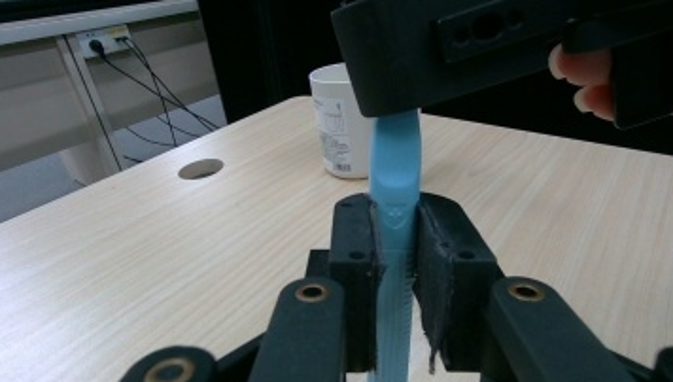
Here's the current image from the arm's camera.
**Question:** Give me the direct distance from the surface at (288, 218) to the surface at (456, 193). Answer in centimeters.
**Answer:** 15.2 cm

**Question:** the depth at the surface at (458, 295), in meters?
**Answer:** 0.067 m

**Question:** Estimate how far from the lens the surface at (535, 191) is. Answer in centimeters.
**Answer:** 35.5 cm

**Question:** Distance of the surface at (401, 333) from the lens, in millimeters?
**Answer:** 99 mm

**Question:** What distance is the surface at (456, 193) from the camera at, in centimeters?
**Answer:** 36.7 cm

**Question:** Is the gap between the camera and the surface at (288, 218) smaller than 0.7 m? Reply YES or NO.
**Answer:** YES

